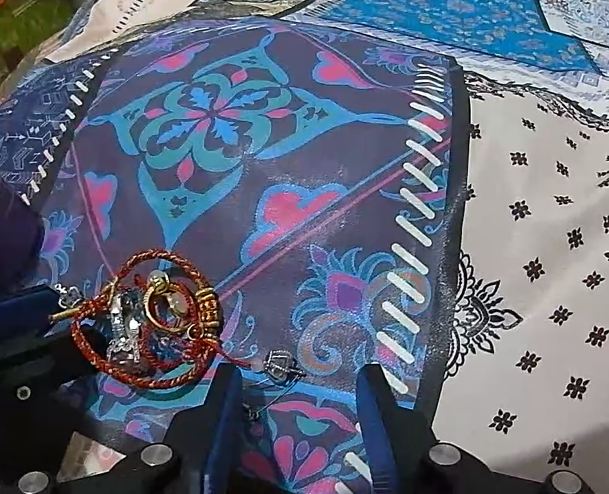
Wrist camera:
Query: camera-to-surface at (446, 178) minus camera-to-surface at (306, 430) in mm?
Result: 24 millimeters.
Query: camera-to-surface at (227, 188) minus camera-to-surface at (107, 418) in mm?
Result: 32 millimeters.
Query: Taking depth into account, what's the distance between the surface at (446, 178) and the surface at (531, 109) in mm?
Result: Roughly 59 millimeters.
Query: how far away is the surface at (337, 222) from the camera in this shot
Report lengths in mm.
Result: Somewhere near 143 millimeters.
